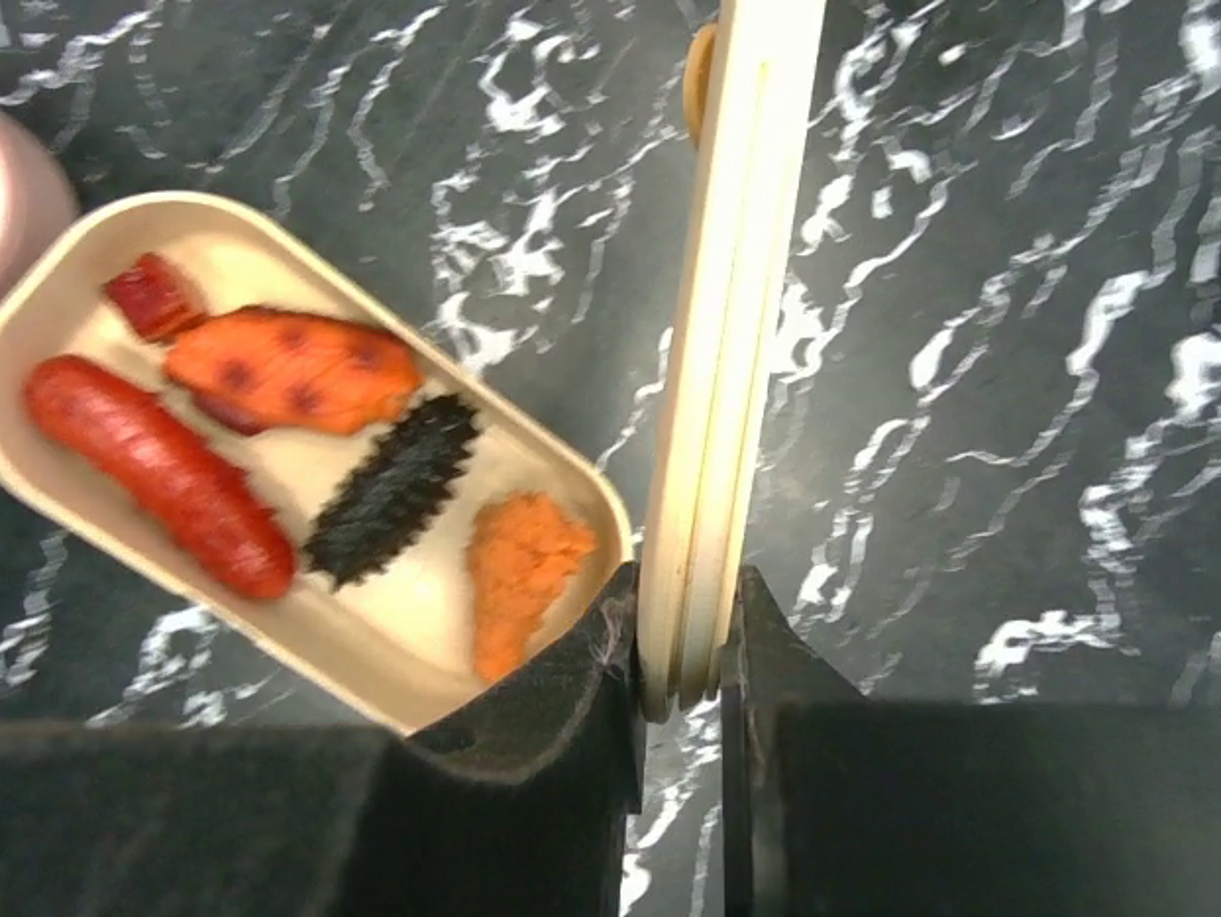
1. Does the red sausage at (97, 413) measure less than 1 cm from side to side? (yes/no)
No
2. How long would the red sausage at (97, 413) be if I held it up to a ruler? In cm, please.
9.2 cm
3. Between the tan plate at (373, 639) and the red sausage at (97, 413), which is at greater depth?
The tan plate
4. Determine the distance from the white inner lid at (756, 116) to the red sausage at (97, 413). In cm, please.
24.4 cm
